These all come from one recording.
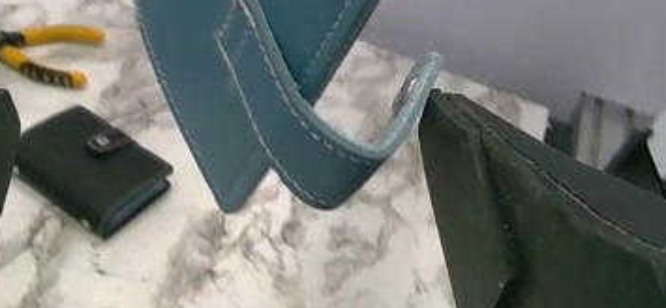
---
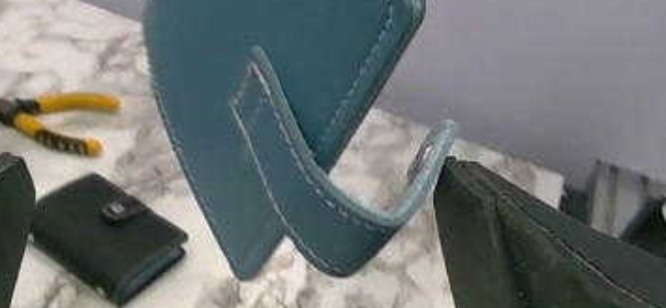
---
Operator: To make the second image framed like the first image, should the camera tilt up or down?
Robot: down
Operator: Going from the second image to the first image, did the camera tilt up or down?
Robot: down
